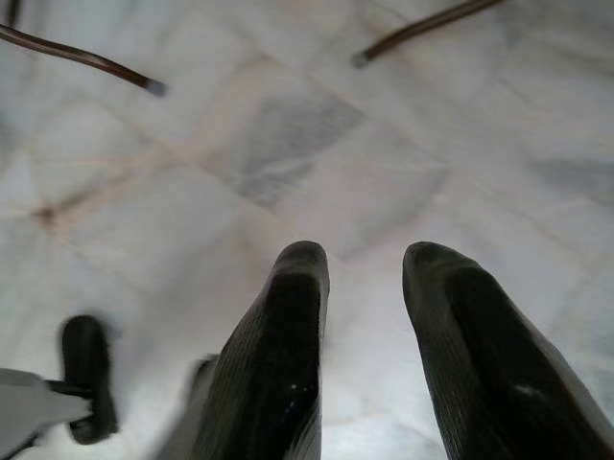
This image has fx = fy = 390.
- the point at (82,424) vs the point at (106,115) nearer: point at (82,424)
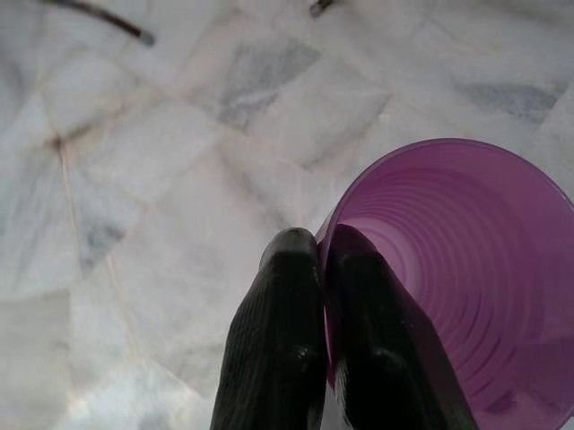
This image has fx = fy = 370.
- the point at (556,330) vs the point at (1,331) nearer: point at (556,330)
